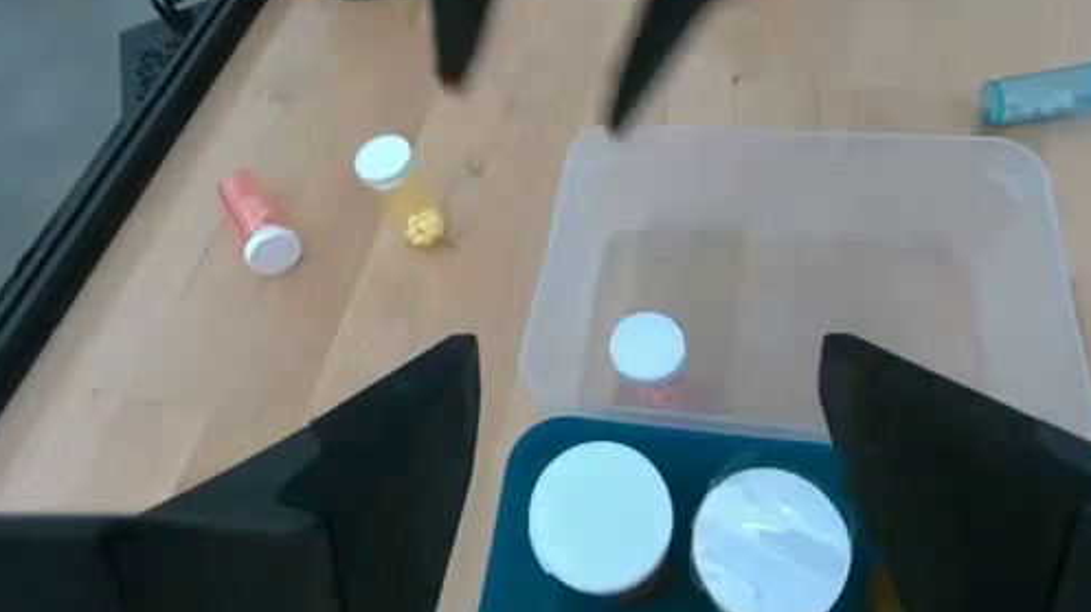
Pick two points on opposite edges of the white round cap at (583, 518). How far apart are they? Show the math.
Actual size: about 4.4 cm
Opposite edges: (530, 518), (672, 518)
Size in pixels = 672 - 530 = 142 px
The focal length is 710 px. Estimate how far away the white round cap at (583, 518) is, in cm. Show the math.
Depth = focal length * actual size / size in pixels = 710 * 4.4 / 142 = 22.0 cm
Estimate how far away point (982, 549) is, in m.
0.070
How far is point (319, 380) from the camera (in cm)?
33.2
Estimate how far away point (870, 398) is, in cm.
9.0
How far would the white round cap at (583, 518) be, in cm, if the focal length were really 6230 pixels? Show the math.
Depth = focal length * actual size / size in pixels = 6230 * 4.4 / 142 = 193.0 cm
